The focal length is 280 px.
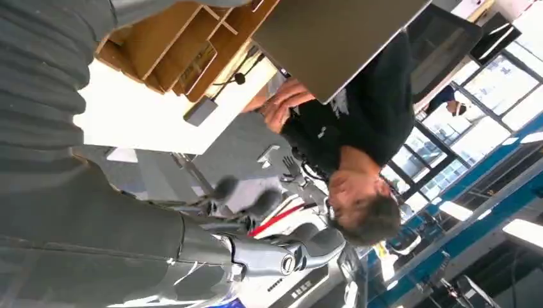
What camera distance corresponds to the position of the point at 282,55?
1.392 ft

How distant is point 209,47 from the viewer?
308 mm

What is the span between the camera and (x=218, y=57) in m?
0.328

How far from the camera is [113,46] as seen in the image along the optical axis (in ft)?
0.993

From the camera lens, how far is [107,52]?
0.922ft

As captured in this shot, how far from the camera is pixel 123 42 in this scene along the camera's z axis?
316mm
